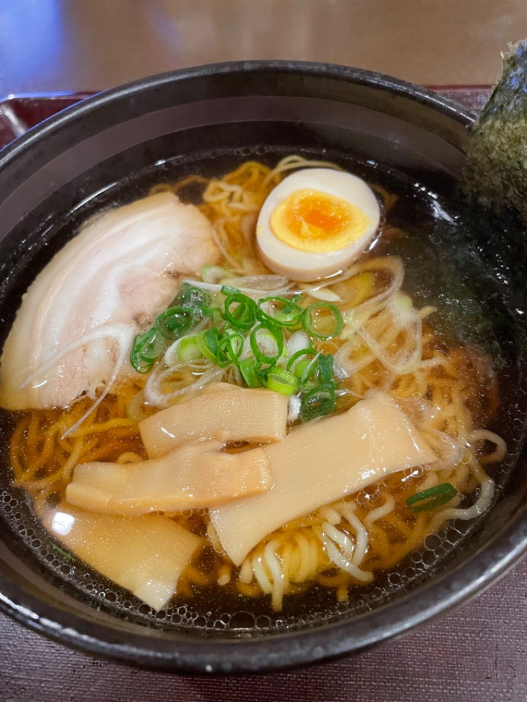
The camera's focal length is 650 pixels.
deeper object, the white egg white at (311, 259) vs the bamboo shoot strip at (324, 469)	The white egg white
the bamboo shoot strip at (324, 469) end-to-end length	0.067m
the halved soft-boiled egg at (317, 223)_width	0.040m
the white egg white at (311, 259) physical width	0.040m
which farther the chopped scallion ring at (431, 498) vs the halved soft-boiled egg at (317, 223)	The halved soft-boiled egg
